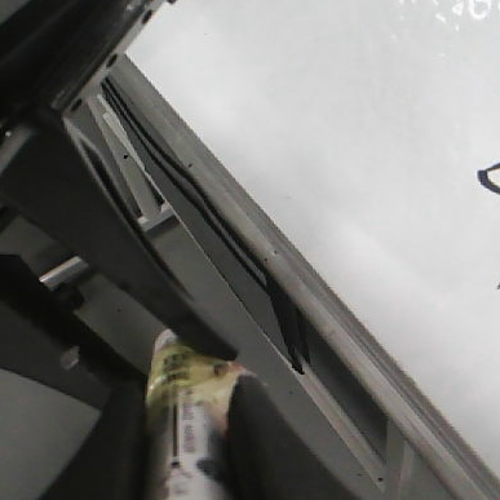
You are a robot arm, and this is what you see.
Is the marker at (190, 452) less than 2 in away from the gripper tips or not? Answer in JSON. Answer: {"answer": true}
